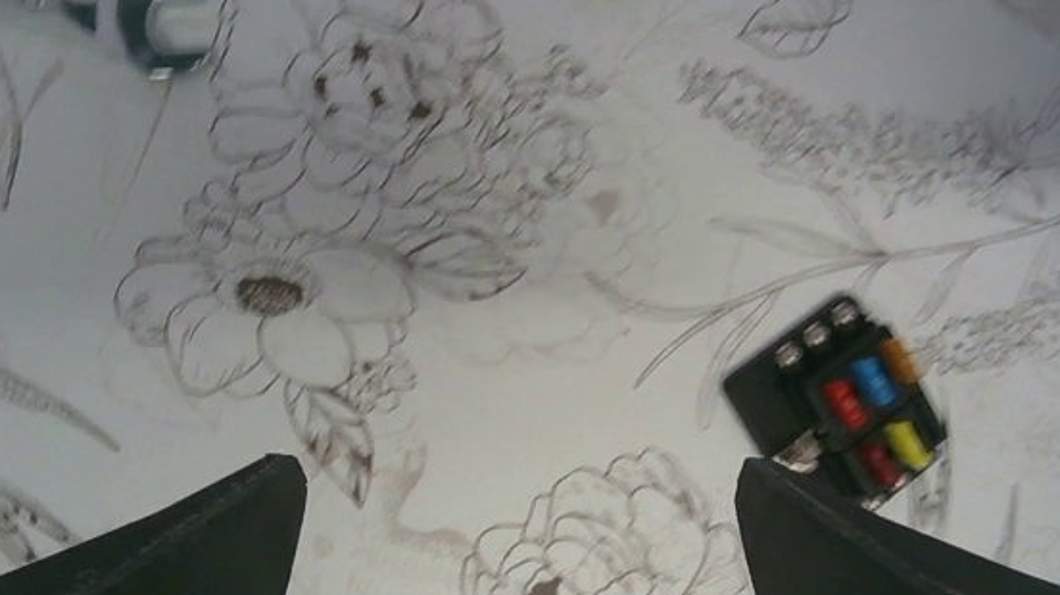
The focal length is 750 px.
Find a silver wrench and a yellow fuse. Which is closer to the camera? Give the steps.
Silver wrench: at (114, 12), depth ≈ 24.9 cm
Yellow fuse: at (907, 446), depth ≈ 29.6 cm
Depths: 24.9 < 29.6
Closer: silver wrench
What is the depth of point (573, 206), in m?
0.290
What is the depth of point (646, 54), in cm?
29.3
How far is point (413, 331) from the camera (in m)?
0.279
